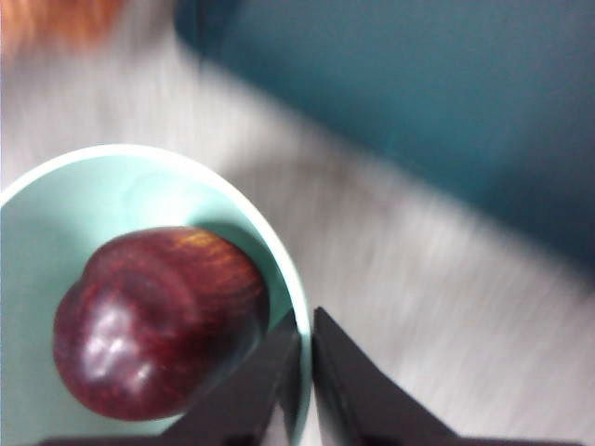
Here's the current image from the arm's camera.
how much further is the bowl at pixel <56, 232> than the plum at pixel <152, 326> from the cam
Measure in cm. Number only.
3.4
Measure the straight-line distance from the plum at pixel <152, 326> to the bowl at pixel <56, 232>. Measure in cm. Number only.
6.2
From the camera, how far is the point at <474, 194> (cm)? Number only.
16.1
Is the point at <475, 252> nearer the camera than the point at <257, 170>, or is it the reverse?
point at <475, 252>
